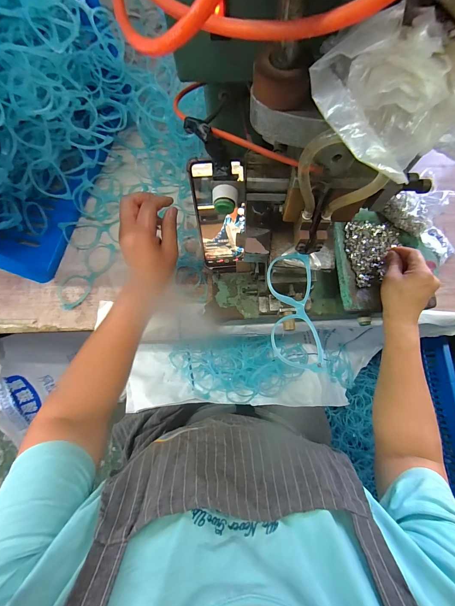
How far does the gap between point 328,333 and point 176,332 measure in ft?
1.469

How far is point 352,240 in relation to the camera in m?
0.438

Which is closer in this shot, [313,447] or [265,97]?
[265,97]

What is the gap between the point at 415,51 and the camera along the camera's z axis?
102 millimetres

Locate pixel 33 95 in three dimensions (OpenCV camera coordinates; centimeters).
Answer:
(-27.3, -29.4, 40.4)

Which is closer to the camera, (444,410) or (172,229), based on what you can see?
(172,229)

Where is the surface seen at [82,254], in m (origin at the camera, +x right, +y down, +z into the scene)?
(-0.275, -0.091, 0.536)

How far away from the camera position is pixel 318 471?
0.255m

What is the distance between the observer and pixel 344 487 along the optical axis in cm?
24.5

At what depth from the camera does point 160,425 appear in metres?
0.529

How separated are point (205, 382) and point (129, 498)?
0.361 meters

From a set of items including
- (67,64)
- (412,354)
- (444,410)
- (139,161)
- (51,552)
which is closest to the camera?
(51,552)

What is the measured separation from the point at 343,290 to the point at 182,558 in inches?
14.50

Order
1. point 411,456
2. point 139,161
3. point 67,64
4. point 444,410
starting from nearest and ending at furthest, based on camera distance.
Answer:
point 411,456 < point 67,64 < point 139,161 < point 444,410

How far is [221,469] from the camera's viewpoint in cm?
25.9

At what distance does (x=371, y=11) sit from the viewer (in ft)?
0.331

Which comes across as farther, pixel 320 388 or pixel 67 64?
pixel 320 388

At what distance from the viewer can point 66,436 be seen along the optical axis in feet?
1.007

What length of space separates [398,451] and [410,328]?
0.543 ft

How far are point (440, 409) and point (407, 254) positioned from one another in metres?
0.734

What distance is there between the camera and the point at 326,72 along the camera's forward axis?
135mm

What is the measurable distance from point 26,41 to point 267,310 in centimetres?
51.8

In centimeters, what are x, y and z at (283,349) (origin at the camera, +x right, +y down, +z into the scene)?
(13.2, 10.9, 60.4)
